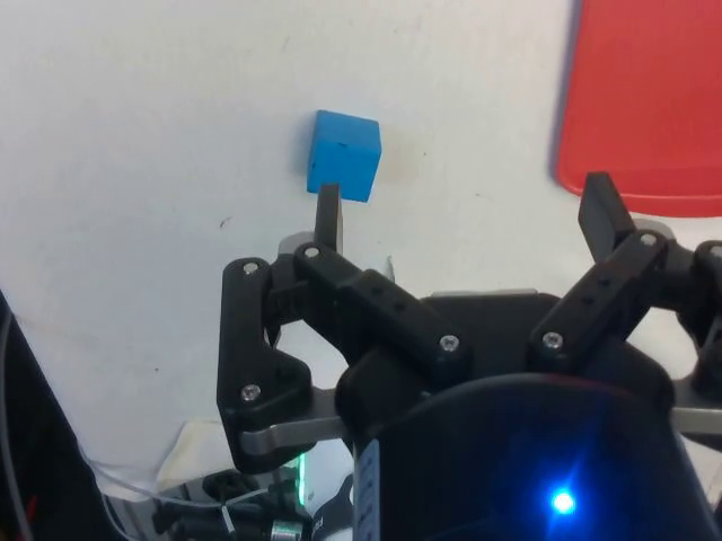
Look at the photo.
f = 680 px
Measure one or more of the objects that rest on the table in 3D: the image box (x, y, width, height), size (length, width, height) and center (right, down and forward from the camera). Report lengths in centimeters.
blue cube: [307, 110, 74, 92]; [5.1, 4.9, 5.1]; [-1.4, -9.4, 54.4] cm

